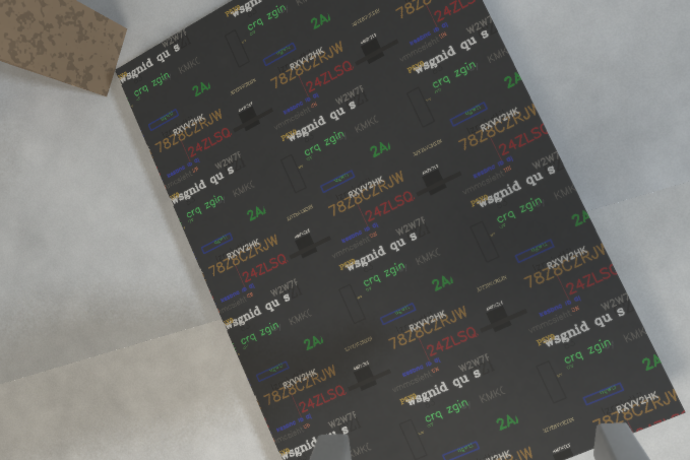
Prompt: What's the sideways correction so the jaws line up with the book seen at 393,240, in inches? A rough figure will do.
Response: 1 left

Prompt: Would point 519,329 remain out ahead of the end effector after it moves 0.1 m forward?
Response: no

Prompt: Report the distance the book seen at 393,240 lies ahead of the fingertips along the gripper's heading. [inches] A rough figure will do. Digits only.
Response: 4

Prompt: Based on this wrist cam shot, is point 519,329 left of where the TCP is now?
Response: no

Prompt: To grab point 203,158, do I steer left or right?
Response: left

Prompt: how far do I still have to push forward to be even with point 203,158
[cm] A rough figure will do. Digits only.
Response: 14

